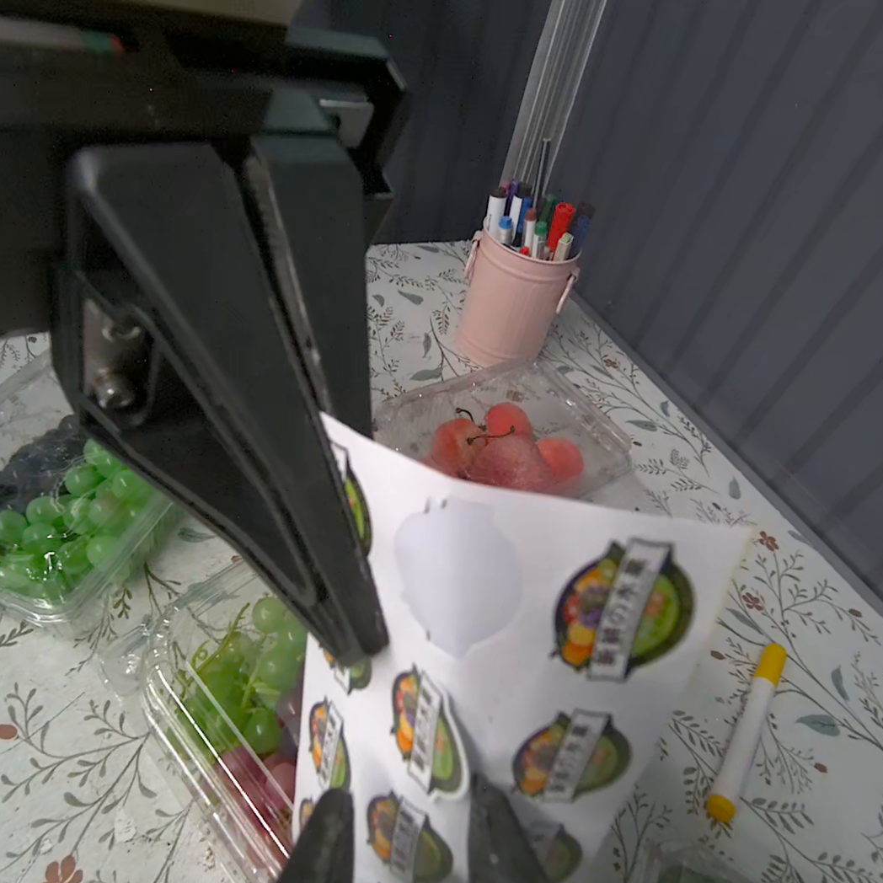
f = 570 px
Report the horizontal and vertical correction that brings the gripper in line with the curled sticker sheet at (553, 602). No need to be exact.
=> 2 cm to the right / 4 cm up
